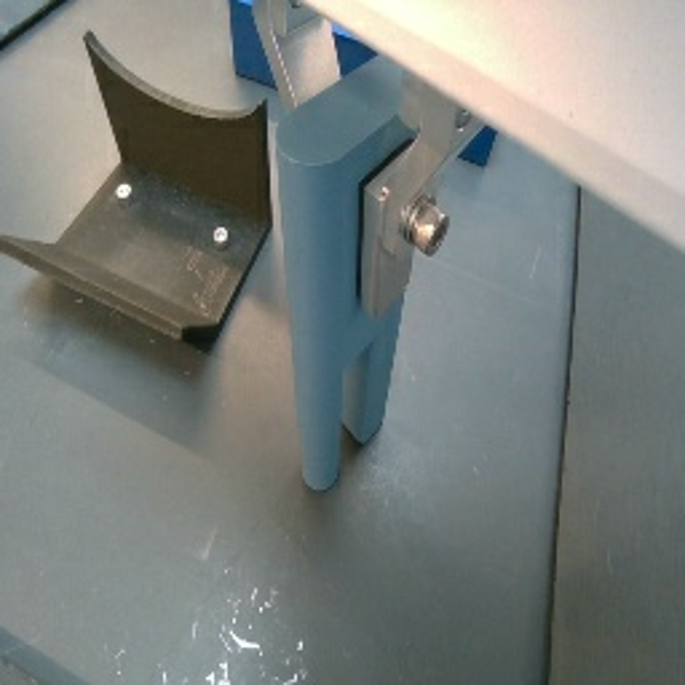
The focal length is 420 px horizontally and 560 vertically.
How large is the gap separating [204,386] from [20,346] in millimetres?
111

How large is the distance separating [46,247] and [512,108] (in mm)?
275

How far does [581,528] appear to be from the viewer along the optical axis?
0.675 ft

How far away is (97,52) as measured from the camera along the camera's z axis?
0.254 meters

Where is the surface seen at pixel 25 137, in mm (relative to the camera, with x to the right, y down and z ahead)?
(-238, -118, 319)

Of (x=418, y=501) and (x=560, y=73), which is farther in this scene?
(x=418, y=501)

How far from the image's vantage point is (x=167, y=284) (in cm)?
26.1

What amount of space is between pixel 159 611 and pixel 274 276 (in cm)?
15.9

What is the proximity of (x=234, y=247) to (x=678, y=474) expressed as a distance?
10.14 inches

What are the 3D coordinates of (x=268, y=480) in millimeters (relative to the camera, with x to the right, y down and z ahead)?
(-35, 55, 221)

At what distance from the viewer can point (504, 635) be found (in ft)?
0.648

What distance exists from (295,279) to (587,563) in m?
0.174

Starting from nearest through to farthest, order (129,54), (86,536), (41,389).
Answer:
(86,536) < (41,389) < (129,54)

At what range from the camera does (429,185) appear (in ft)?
0.387

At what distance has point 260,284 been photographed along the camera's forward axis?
275 mm

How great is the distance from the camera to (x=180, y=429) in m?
0.229

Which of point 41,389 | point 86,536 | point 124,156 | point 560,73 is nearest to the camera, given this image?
point 560,73

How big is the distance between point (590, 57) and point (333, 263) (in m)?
0.080

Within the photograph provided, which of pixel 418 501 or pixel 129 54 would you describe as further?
pixel 129 54

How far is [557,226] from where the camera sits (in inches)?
12.55

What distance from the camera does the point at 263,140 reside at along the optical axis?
9.89 inches

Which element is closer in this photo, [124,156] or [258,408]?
[258,408]

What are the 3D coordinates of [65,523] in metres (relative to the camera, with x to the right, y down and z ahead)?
(-0.133, 0.067, 0.204)
